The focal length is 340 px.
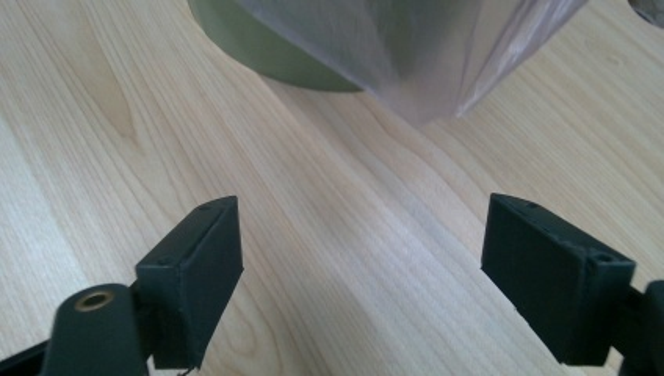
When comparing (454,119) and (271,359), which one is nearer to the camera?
(271,359)

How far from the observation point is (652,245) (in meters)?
0.181

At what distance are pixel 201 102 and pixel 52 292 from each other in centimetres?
9.8

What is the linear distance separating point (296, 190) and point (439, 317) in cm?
8.2

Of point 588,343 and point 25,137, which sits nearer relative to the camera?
point 588,343

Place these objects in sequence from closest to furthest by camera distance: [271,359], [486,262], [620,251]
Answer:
[486,262], [271,359], [620,251]

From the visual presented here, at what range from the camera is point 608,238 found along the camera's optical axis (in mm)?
177

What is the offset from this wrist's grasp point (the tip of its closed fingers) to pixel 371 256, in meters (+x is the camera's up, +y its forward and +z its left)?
(-0.023, 0.037, -0.009)

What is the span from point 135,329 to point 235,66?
0.153 m

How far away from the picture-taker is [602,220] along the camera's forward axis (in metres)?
0.182

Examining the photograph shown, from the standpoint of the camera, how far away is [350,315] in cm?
13.7

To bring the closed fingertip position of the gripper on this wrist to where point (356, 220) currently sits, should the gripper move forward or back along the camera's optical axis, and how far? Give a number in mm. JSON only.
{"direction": "forward", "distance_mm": 42}

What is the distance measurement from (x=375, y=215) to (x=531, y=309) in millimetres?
85

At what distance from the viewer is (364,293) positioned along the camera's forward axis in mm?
142

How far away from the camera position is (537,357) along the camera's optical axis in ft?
0.473

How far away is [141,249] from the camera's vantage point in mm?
133

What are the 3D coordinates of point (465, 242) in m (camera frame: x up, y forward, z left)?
(-0.026, 0.161, -0.064)

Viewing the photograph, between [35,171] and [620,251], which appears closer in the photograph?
[35,171]

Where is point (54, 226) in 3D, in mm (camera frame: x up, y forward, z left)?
(-15, 130, 107)

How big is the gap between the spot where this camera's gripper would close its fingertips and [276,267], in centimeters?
4.9

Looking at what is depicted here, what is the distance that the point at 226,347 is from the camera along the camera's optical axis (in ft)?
0.405

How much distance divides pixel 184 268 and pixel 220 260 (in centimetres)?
1.7

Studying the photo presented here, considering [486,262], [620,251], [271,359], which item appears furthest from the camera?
[620,251]

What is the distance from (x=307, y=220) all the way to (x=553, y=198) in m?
0.134

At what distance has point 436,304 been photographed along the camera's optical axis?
145mm

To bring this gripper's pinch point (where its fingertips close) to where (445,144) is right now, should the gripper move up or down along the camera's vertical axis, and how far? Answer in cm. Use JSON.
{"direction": "up", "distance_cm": 3.0}

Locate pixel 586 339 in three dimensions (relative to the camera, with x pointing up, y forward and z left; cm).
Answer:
(-3.0, 6.7, -5.1)
